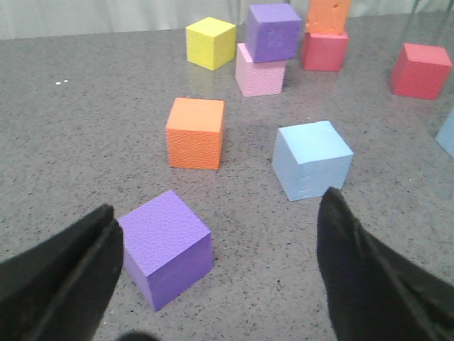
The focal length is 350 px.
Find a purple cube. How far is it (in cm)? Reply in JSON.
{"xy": [167, 241], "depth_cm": 27.4}
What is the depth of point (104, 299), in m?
0.096
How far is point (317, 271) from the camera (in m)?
0.323
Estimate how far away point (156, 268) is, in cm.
25.8
